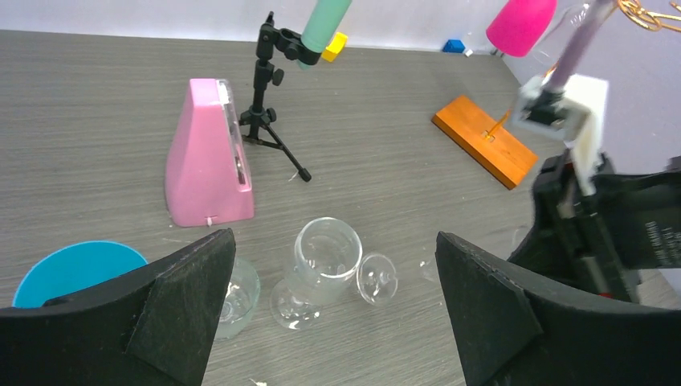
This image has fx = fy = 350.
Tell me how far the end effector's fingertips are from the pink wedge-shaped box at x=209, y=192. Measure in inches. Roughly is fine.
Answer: 12 inches
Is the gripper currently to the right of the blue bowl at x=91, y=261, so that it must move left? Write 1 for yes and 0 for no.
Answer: 1
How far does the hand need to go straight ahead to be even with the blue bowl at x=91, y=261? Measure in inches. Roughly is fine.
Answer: 2 inches
